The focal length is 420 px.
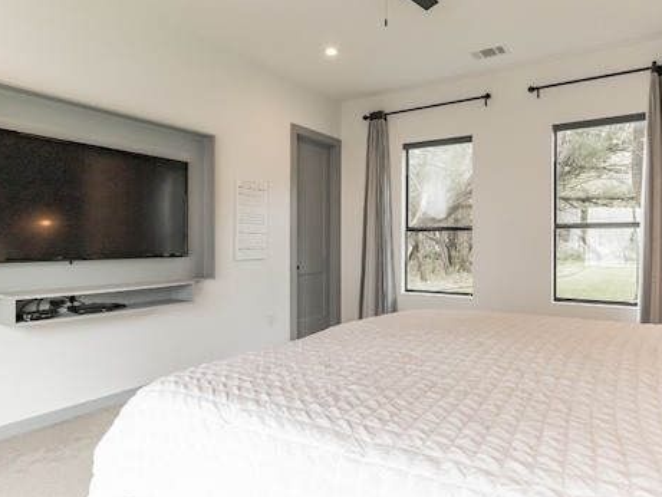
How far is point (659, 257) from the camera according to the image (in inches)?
120

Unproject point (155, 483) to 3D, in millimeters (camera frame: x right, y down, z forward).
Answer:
(-470, 639, 1235)

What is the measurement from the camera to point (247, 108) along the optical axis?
4015 millimetres

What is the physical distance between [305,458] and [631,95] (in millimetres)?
3911

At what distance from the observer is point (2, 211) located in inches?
103

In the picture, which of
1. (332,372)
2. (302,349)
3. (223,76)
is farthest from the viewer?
(223,76)

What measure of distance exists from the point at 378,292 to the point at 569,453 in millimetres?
3818

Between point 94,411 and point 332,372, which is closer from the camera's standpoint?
point 332,372

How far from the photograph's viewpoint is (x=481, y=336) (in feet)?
5.96

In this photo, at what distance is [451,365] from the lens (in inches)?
56.0

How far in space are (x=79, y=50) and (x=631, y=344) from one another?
3604mm

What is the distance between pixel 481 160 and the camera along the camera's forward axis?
4076mm

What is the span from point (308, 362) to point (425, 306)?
126 inches

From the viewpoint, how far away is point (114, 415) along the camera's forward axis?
300 centimetres

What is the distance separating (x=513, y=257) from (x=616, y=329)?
202 cm

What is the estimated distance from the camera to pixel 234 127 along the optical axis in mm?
3913

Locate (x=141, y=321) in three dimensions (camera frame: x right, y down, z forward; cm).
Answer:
(-139, 54, 335)

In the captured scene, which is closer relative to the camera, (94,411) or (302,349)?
(302,349)

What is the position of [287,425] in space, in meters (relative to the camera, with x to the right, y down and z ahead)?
(-0.10, 0.42, 1.05)

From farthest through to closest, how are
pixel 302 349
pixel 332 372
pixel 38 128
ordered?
pixel 38 128, pixel 302 349, pixel 332 372

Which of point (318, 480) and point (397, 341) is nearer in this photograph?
point (318, 480)

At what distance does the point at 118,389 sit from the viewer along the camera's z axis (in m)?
3.20

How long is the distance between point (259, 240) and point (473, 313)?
229 centimetres
